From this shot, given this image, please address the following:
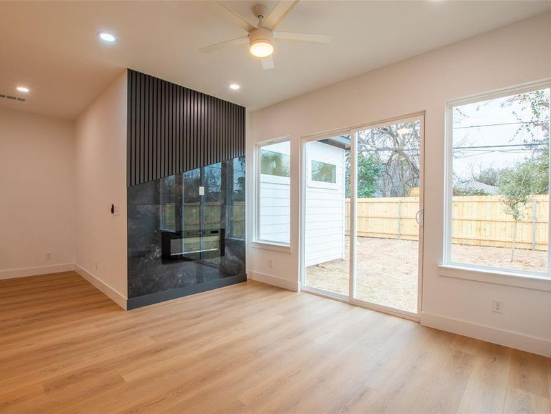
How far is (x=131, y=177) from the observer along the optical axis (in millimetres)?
3432

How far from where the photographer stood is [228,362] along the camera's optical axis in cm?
232

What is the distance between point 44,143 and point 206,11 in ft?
15.6

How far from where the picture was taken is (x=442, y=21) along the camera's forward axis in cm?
256

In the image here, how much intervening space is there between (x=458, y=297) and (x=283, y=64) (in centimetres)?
315

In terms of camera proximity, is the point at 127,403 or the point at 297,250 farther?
the point at 297,250

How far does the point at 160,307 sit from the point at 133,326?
1.81 feet

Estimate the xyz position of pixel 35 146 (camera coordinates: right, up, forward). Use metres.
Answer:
(-4.45, 1.12, 5.15)

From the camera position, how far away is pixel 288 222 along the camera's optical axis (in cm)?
447

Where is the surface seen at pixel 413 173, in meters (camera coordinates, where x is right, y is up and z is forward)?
(1.58, 0.38, 3.26)

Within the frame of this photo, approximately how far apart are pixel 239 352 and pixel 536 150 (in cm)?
324

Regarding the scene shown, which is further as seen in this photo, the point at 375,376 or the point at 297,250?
the point at 297,250

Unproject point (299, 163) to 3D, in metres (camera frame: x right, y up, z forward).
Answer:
(0.36, 0.67, 4.29)

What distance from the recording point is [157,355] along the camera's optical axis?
2421 millimetres

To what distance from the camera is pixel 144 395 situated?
1.91 meters

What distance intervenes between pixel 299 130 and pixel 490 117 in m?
2.29

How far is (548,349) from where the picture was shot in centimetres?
244

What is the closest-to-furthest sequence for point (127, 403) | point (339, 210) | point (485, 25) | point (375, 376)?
point (127, 403) < point (375, 376) < point (485, 25) < point (339, 210)

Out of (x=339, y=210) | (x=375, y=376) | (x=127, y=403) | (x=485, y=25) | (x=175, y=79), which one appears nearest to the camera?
(x=127, y=403)

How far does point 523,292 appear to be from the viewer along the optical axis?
2547 mm

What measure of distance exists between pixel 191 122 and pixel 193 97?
0.37m

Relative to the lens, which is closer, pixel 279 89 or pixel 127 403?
pixel 127 403

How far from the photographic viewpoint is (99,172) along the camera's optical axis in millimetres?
4206
